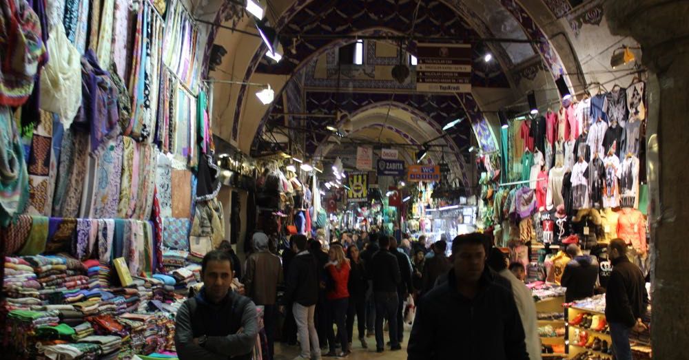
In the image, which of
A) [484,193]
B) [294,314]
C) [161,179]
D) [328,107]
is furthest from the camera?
[328,107]

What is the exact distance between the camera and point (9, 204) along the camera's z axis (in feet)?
9.93

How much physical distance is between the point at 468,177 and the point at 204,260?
16208mm

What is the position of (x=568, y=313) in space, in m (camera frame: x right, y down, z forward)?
(2.59, 1.54, 6.73)

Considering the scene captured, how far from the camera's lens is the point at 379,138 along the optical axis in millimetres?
30375

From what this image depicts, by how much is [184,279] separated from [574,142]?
22.6ft

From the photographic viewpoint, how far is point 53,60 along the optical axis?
133 inches

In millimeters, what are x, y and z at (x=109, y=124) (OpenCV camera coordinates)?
(-1668, -396, 4133)

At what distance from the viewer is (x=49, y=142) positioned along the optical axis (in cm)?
359

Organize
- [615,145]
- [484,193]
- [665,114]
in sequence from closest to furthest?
[665,114], [615,145], [484,193]

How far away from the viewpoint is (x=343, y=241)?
17.7m

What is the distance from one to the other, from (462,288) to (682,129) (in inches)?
45.0

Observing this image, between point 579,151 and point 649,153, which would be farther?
point 579,151

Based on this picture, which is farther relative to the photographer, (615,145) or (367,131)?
(367,131)

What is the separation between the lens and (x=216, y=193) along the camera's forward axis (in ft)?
24.9

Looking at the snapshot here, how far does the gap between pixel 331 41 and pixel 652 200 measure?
11.4 m

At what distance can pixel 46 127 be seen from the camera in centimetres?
354

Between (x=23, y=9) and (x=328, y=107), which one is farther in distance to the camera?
(x=328, y=107)

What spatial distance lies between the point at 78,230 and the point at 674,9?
3628mm

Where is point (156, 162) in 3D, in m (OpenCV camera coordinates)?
(-1.76, -0.17, 5.46)

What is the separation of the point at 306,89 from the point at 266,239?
11765 mm

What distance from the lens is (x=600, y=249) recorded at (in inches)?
340

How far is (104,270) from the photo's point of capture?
4.04 meters
